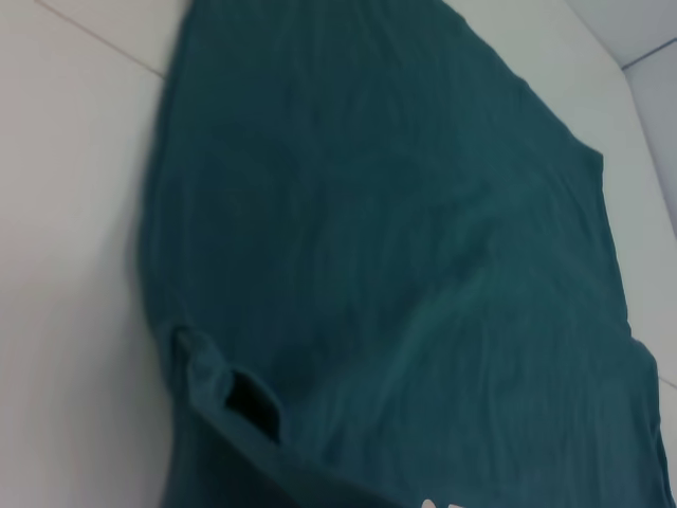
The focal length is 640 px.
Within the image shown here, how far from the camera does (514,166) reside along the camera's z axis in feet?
1.88

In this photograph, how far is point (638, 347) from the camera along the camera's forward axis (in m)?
0.59

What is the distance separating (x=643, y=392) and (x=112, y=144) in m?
0.50

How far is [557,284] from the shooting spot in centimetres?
54.1

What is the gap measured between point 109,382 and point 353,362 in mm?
125

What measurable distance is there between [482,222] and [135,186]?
291 mm

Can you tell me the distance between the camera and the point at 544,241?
55.6 cm

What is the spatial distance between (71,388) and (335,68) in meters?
0.27

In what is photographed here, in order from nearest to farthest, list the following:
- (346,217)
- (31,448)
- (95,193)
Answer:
(31,448), (95,193), (346,217)

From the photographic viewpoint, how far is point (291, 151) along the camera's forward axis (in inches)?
13.92

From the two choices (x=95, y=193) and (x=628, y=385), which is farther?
(x=628, y=385)

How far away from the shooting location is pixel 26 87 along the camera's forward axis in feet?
0.83

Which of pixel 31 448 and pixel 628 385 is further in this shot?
pixel 628 385

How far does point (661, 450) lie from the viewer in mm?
546

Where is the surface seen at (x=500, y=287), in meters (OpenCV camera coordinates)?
(0.123, 0.021, 0.469)

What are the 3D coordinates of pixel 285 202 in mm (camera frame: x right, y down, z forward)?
(-24, -29, 334)

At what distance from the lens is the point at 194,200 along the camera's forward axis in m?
0.29
